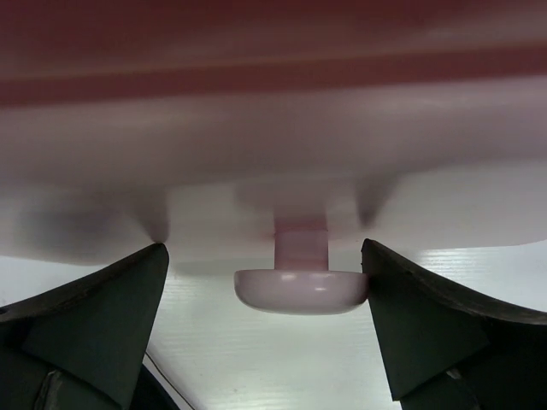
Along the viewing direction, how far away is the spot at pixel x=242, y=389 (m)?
Looks like 0.273 m.
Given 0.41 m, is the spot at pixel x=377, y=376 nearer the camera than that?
Yes
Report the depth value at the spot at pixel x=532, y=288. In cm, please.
Its depth is about 28.4 cm.
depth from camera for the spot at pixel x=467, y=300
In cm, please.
It's 8.2 cm away.
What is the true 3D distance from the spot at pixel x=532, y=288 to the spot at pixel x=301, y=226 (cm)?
Close to 26.1 cm.
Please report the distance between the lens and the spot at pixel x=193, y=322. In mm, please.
Estimated at 260 mm.
